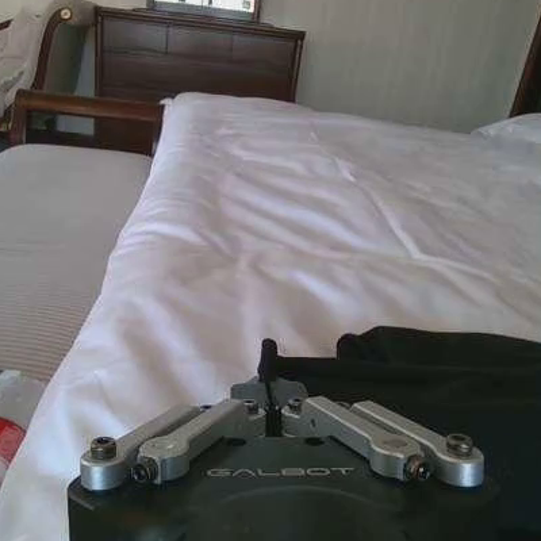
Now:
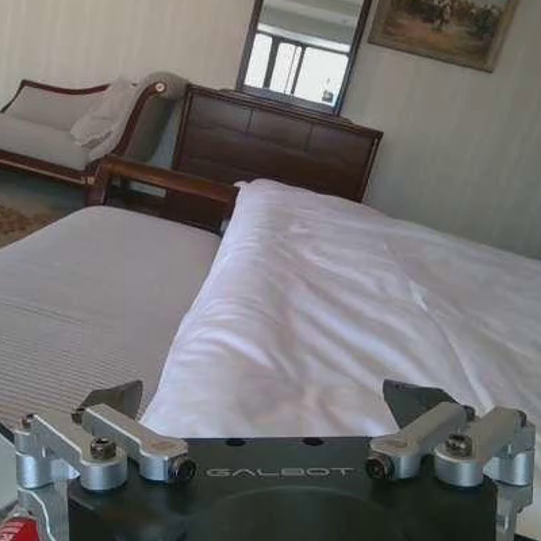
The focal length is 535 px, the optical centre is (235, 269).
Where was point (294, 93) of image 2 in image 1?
[211, 5]
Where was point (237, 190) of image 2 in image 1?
[163, 107]
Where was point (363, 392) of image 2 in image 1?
[294, 252]
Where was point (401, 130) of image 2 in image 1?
[323, 27]
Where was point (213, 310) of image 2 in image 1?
[146, 208]
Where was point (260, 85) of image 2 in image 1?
[175, 0]
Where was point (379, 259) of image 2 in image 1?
[307, 145]
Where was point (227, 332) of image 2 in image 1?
[161, 222]
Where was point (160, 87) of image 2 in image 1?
[66, 13]
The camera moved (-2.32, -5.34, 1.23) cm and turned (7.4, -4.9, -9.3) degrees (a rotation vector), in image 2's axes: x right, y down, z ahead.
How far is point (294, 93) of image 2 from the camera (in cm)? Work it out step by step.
Same point in image 1: (211, 5)
Lens distortion: small
Without the rotation = (211, 5) rotated by (-7.4, 4.9, 9.3) degrees = (292, 89)
Disparity in y = 89 - 93 = -4 px, too small to triangulate
Depth by eye: about 344.7 cm
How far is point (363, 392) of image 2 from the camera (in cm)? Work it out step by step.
Same point in image 1: (294, 252)
Lens distortion: small
Without the rotation = (294, 252) rotated by (-7.4, 4.9, 9.3) degrees = (338, 335)
Disparity in y = 335 - 392 = -57 px
Pixels from centre = 335 - 269 = 66 px
Depth = (focal length * move down - pixels from centre * move ahead) / disparity = (535 * (-5.34) - 66 * 1.23) / (-57) = (-2856.9 - 81.18) / (-57) = -2938.08 / (-57) = 51.5 cm
